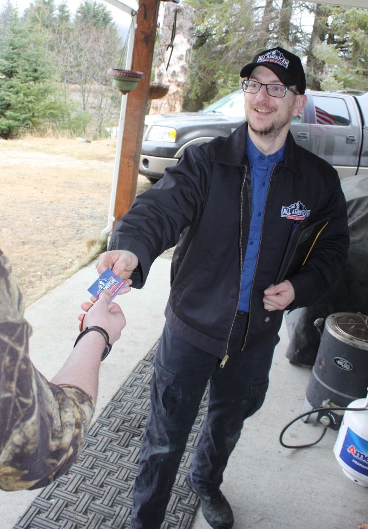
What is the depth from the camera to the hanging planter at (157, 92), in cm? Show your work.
Edge pixels: (148, 91), (168, 91)
Physical size across the view ≈ 20.8 cm
Size in the image = 168 - 148 = 20 px
Focal length ≈ 470 px
Distance from the camera = focal length · physical size / size in the image = 470 · 20.8 / 20 = 488.8 cm
